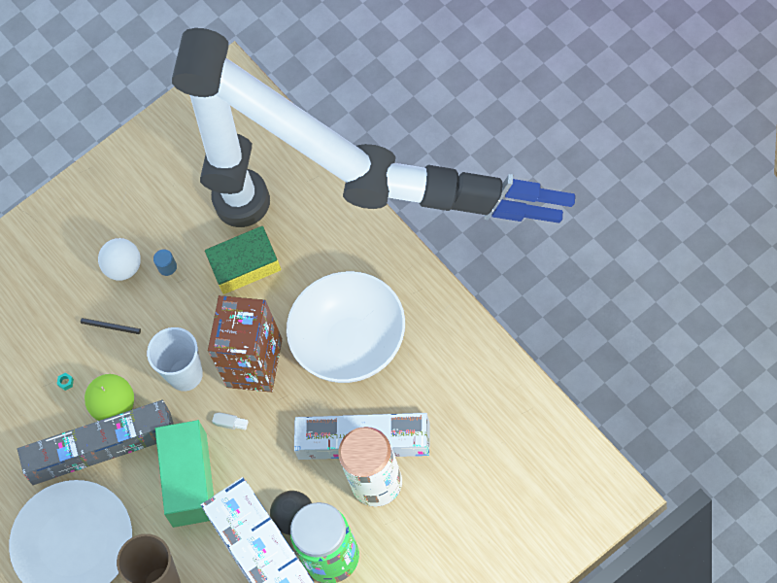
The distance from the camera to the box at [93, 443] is 2.97 metres.
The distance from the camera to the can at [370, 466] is 2.83 metres.
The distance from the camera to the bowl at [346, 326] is 3.04 metres.
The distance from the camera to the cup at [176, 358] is 3.04 metres.
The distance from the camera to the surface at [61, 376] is 3.06 metres.
